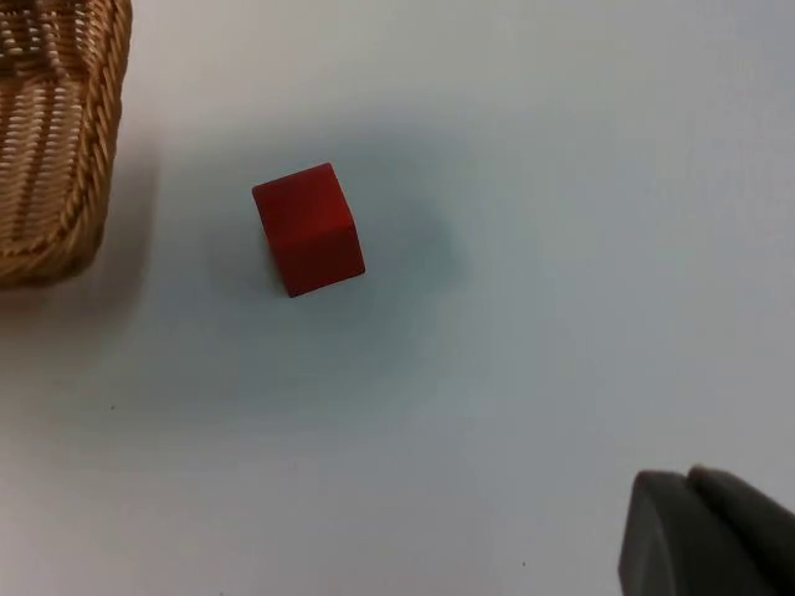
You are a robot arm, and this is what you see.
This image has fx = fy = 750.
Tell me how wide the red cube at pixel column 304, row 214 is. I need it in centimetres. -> around 4.8 centimetres
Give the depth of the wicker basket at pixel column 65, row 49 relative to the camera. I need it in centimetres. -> around 50.3 centimetres
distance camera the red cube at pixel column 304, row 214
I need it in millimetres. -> around 421 millimetres
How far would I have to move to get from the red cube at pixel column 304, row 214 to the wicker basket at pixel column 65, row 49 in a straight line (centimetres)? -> around 22.1 centimetres
